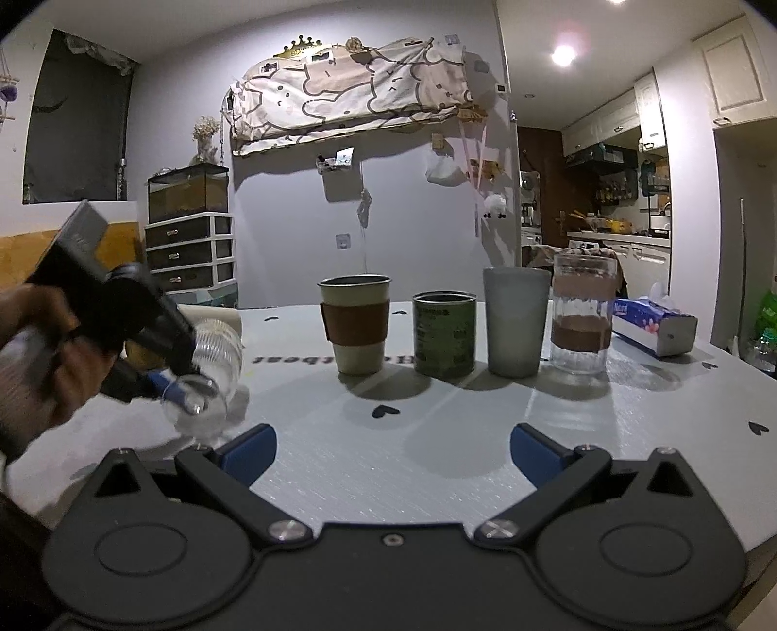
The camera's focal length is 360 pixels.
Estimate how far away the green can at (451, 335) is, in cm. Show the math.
Actual size ≈ 6.6 cm
Endpoints: (414, 335), (475, 335)
Size in the image = 475 - 414 = 61 px
Distance from the camera = focal length · actual size / size in the image = 360 · 6.6 / 61 = 39.0 cm
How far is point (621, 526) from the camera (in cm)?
5.0
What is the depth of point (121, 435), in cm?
26.1
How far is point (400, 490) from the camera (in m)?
0.21
